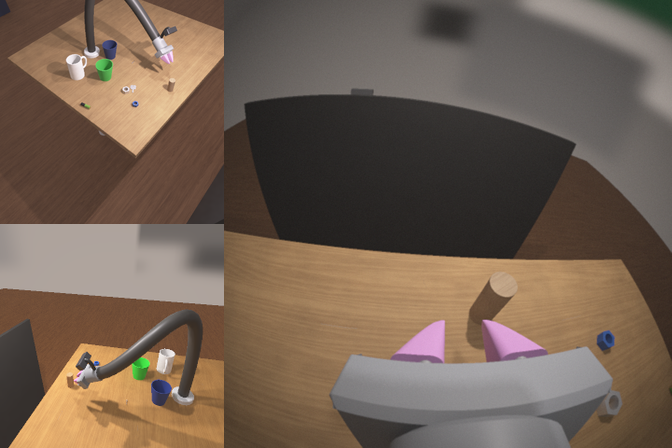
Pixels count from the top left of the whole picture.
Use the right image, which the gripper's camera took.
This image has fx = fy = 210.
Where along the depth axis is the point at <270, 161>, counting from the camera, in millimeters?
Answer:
476
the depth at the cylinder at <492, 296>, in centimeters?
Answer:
18.4
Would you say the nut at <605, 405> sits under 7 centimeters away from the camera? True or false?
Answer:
False.
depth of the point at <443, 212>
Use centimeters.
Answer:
69.0
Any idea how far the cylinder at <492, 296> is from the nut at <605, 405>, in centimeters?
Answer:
20.6
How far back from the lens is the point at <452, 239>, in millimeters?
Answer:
780
